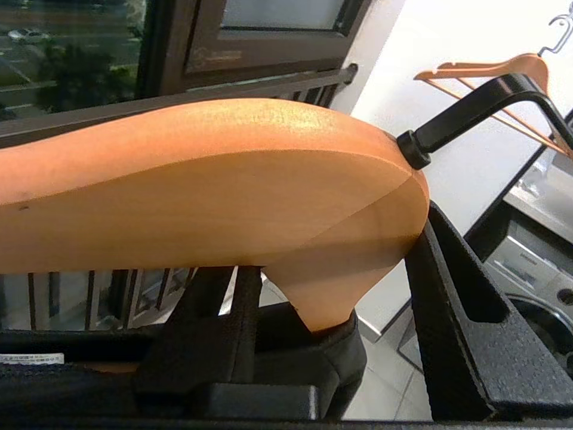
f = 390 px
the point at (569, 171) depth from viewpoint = 166 cm
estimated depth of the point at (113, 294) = 105 cm
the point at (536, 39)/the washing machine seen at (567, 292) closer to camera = The point at (536, 39)
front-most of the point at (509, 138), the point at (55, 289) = The point at (55, 289)
